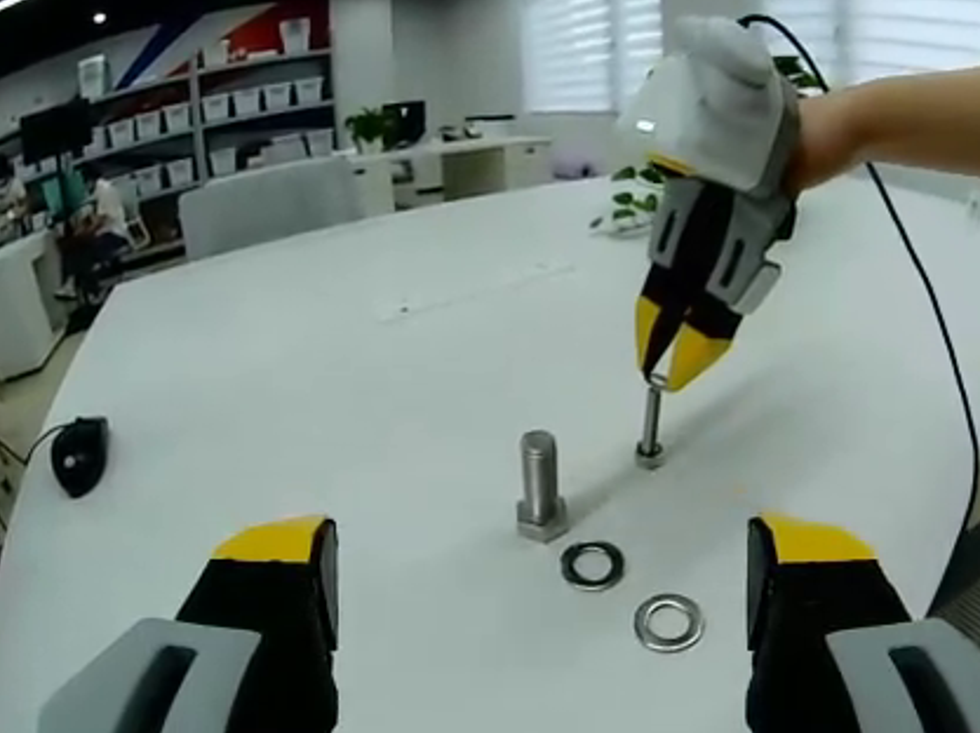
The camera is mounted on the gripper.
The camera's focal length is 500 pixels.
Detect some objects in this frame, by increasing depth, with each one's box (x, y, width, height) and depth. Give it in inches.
silver metal bolt: [517, 430, 52, 113]; 10.4 in
green potted plant: [345, 108, 45, 45]; 109.6 in
black monitor: [381, 101, 44, 47]; 113.6 in
white storage bin: [165, 103, 25, 31]; 115.0 in
white storage bin: [209, 148, 28, 28]; 123.7 in
white storage bin: [280, 19, 30, 35]; 137.1 in

